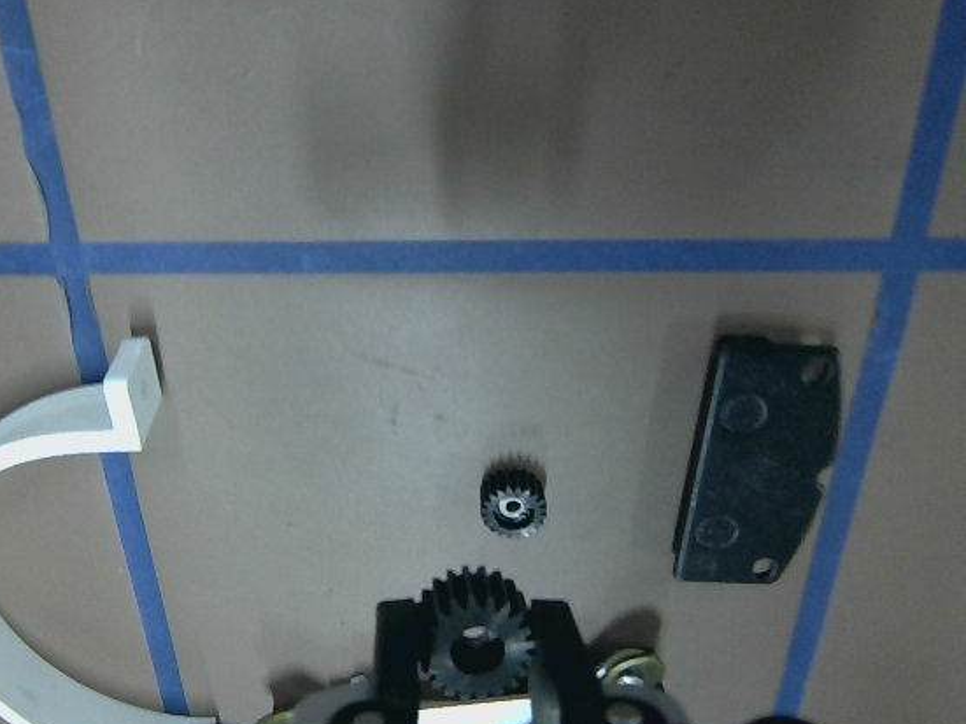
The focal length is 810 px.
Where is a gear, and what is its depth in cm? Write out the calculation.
Position in the image: (481, 649)
Endpoints: (474, 571), (481, 696)
Apparent span = √((481 - 474)² + (696 - 571)²) = 125 px
Actual span ≈ 2.2 cm
Distance = focal length × actual span / apparent span = 810 × 2.2 / 125 = 14.3 cm
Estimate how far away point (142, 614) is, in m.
0.309
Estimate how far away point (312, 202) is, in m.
0.230
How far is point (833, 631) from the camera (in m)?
0.296
